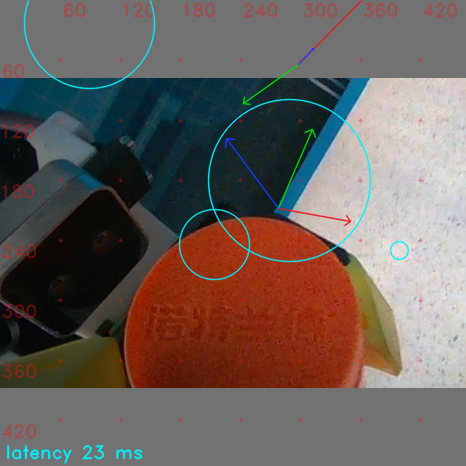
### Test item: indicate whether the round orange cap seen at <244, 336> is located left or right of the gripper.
left

